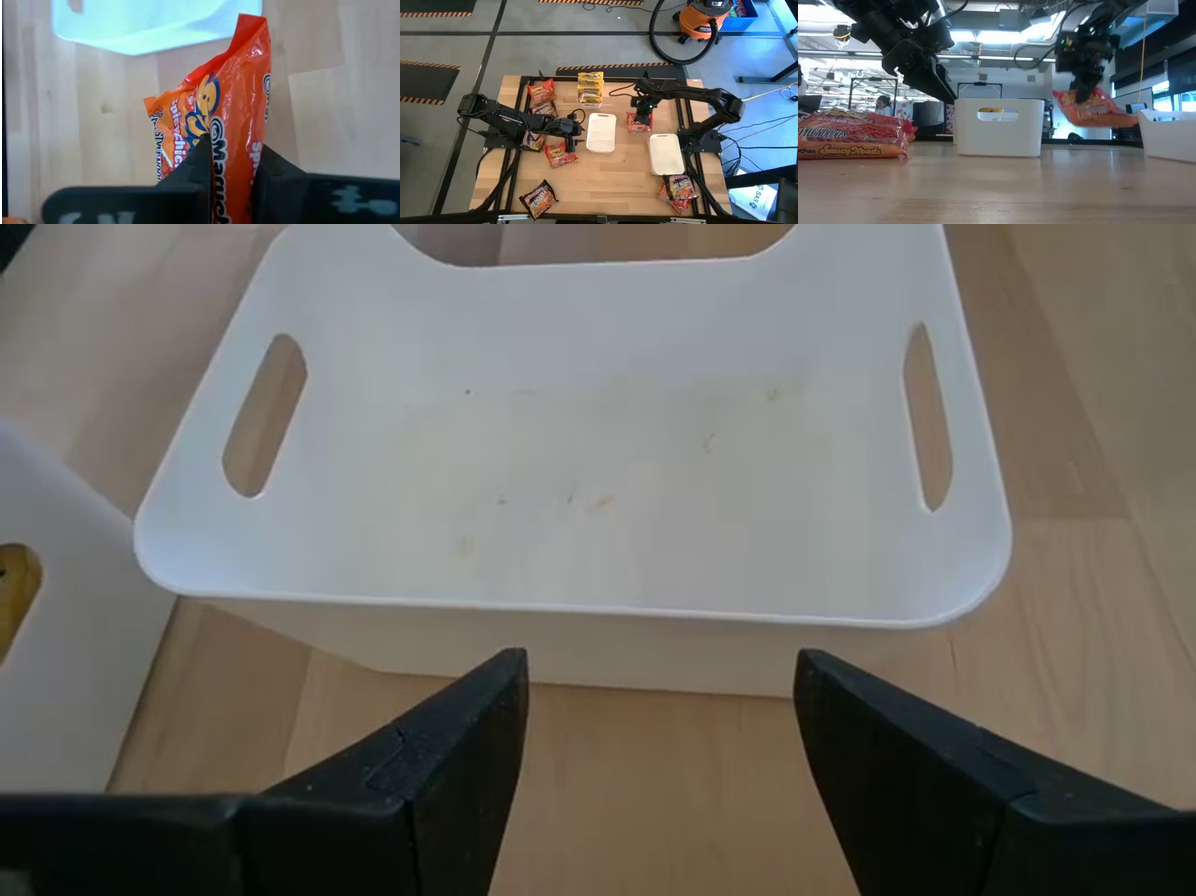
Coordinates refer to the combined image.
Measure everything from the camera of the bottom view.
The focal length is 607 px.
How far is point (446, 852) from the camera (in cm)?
6.8
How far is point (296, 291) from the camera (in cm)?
19.1
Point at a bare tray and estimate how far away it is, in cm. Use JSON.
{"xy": [582, 467], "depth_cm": 23.0}
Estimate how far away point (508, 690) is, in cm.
9.0
